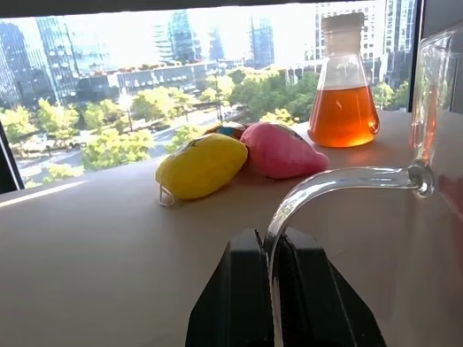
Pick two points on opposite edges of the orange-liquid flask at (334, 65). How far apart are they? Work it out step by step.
Physical size ~ 17.3 cm
Edge pixels: (328, 17), (346, 146)
Apparent size = sqrt((346 - 328)**2 + (146 - 17)**2) = 130 px
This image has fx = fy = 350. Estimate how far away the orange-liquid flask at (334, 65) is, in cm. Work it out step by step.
Distance from the camera = focal length * physical size / apparent size = 350 * 17.3 / 130 = 46.6 cm
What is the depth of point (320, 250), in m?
0.079
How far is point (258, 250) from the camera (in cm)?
7.8
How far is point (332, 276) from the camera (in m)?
0.072
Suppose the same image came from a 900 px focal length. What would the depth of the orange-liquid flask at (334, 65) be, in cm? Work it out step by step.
Distance from the camera = focal length * physical size / apparent size = 900 * 17.3 / 130 = 119.8 cm
